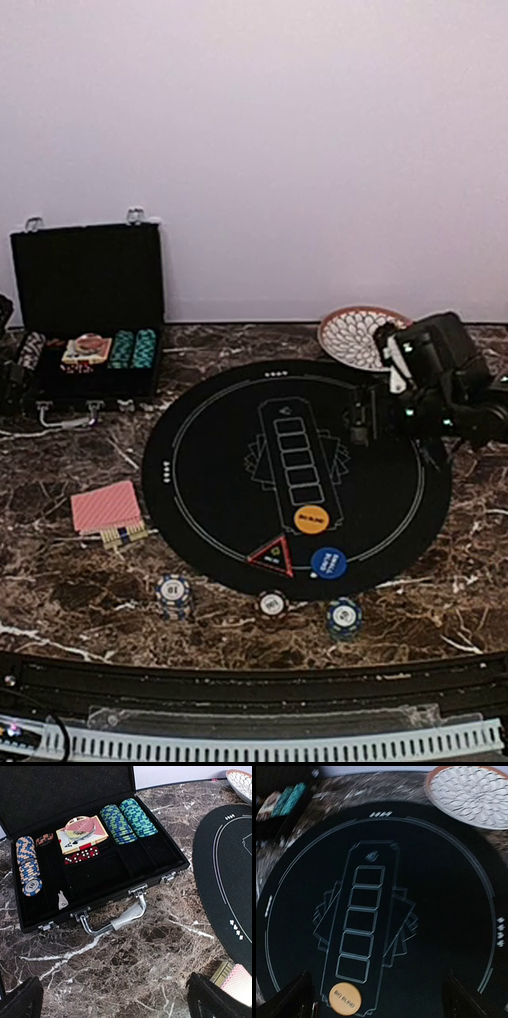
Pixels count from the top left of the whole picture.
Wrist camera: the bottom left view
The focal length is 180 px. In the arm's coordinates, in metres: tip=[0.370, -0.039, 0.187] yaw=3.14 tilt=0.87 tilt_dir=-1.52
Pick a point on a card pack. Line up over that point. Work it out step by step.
Card pack: at (69, 847)
Where the gripper would land: (121, 979)
Gap right in the picture ≈ -0.087 m
Gap up in the picture ≈ 0.223 m
Picture right, in the arm's axes = (cos(yaw), sin(yaw)) = (cos(3.14), sin(3.14)) = (-1.000, 0.002)
Picture up, in the arm's axes = (-sin(yaw), cos(yaw)) = (-0.002, -1.000)
Move = gap right * picture right + gap up * picture up = -0.087 * (-1.000, 0.002) + 0.223 * (-0.002, -1.000) = (0.087, -0.223) m
New position = tip + move = (0.370, -0.039) + (0.087, -0.223) = (0.457, -0.262) m
Length of the move = sqrt(0.087^2 + (-0.223)^2) = 0.239 m
Lined up before the move (within 0.02 m)? 0.239 >= 0.02, so no
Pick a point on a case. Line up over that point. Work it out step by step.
Case: at (105, 892)
Where the gripper would land: (121, 979)
Gap right in the picture ≈ -0.020 m
Gap up in the picture ≈ 0.126 m
Picture right, in the arm's axes = (cos(yaw), sin(yaw)) = (cos(3.14), sin(3.14)) = (-1.000, 0.002)
Picture up, in the arm's axes = (-sin(yaw), cos(yaw)) = (-0.002, -1.000)
Move = gap right * picture right + gap up * picture up = -0.020 * (-1.000, 0.002) + 0.126 * (-0.002, -1.000) = (0.020, -0.126) m
New position = tip + move = (0.370, -0.039) + (0.020, -0.126) = (0.390, -0.165) m
Length of the move = sqrt(0.020^2 + (-0.126)^2) = 0.128 m
Lined up before the move (within 0.02 m)? 0.128 >= 0.02, so no
